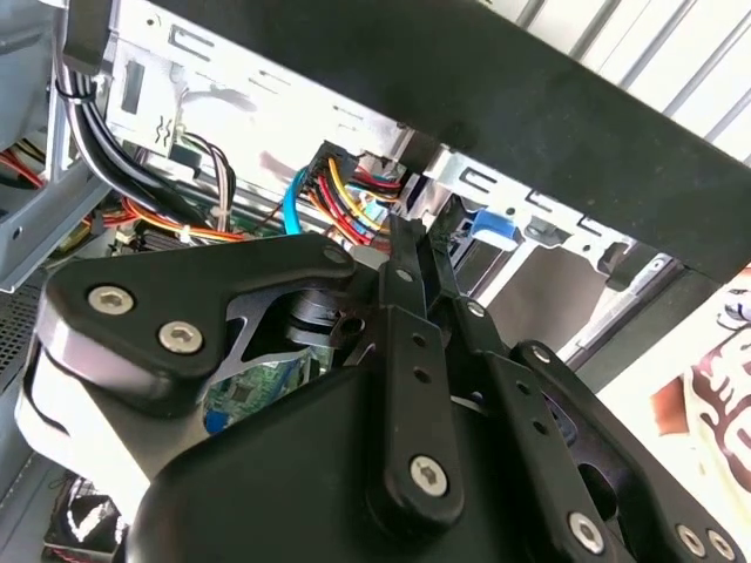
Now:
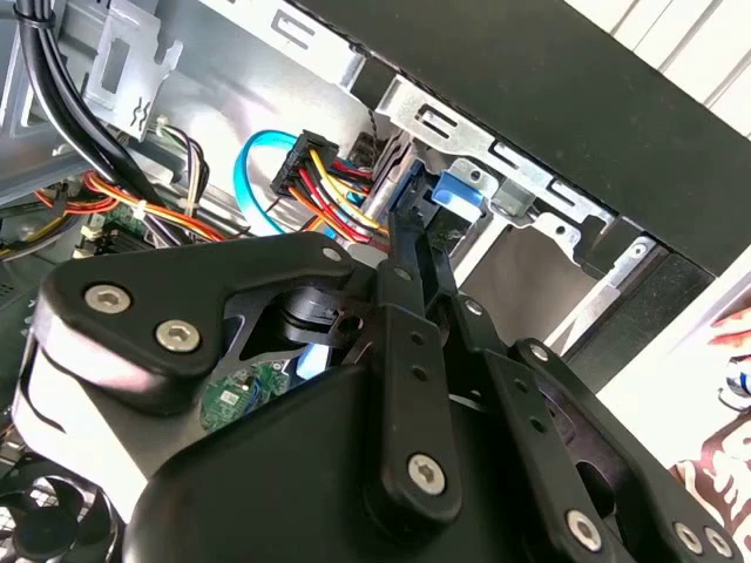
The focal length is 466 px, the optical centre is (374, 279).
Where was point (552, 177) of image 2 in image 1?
[582, 216]
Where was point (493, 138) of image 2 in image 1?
[529, 190]
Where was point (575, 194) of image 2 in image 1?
[602, 227]
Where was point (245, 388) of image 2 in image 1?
hidden
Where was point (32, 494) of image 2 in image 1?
hidden
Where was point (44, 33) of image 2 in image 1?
[87, 106]
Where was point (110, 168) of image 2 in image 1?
[152, 198]
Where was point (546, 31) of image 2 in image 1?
[581, 102]
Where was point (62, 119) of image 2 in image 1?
[104, 167]
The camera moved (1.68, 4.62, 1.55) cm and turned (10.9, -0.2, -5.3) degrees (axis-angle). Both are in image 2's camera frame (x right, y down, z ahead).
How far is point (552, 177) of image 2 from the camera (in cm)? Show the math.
Match in image 1: (582, 216)
Lens distortion: small
Corrected for the turn = (582, 216) rotated by (-10.9, 0.2, 5.3) degrees = (584, 324)
Parallax in y = 324 - 177 = 147 px
Pixels from centre = 324 - 279 = 45 px
Depth = (focal length * move down - pixels from centre * move ahead) / parallax = (466 * 4.62 - 45 * 1.55) / 147 = (2152.92 - 69.75) / 147 = 2083.17 / 147 = 14.2 cm
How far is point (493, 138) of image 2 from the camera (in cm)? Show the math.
Match in image 1: (529, 190)
Lens distortion: small
Corrected for the turn = (529, 190) rotated by (-10.9, 0.2, 5.3) degrees = (532, 294)
Parallax in y = 294 - 138 = 156 px
Pixels from centre = 294 - 279 = 15 px
Depth = (focal length * move down - pixels from centre * move ahead) / parallax = (466 * 4.62 - 15 * 1.55) / 156 = (2152.92 - 23.25) / 156 = 2129.67 / 156 = 13.7 cm
